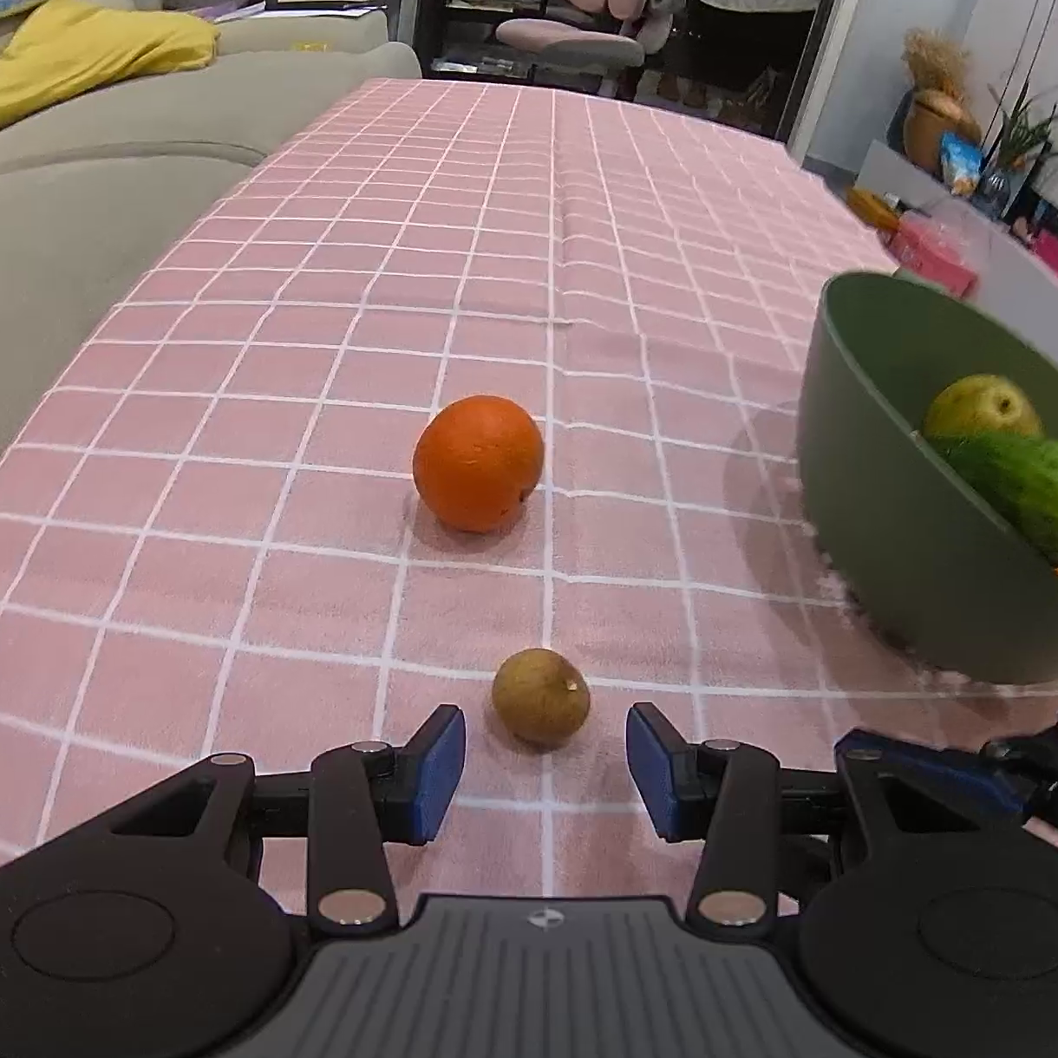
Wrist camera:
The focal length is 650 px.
- the small brown fruit @ <541, 707> - width (mm): 26
- closer one (the worktop @ <193, 472>, the small brown fruit @ <541, 707>): small brown fruit
